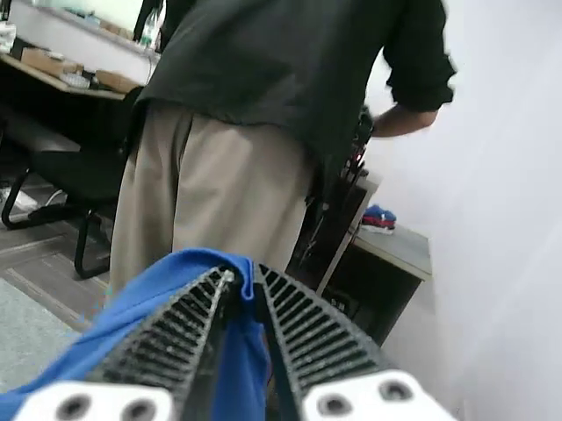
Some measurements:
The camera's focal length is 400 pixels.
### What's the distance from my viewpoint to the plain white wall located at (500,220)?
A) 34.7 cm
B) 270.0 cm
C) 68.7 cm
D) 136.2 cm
D

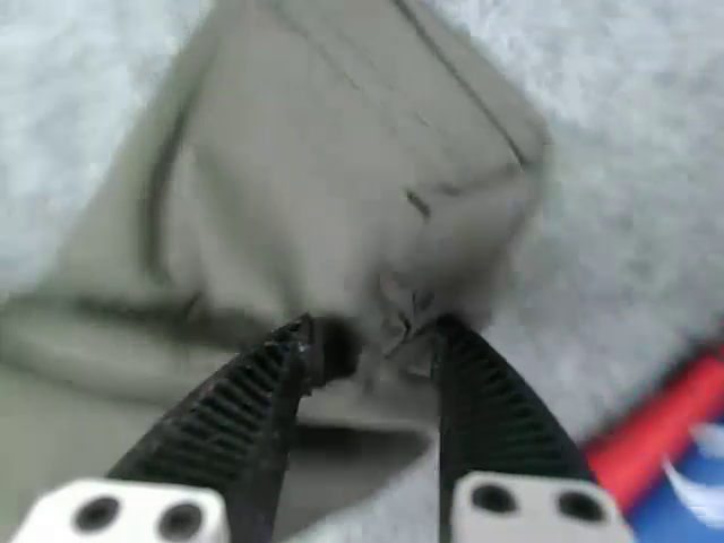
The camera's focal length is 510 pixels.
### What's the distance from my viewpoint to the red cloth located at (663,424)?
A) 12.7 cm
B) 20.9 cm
A

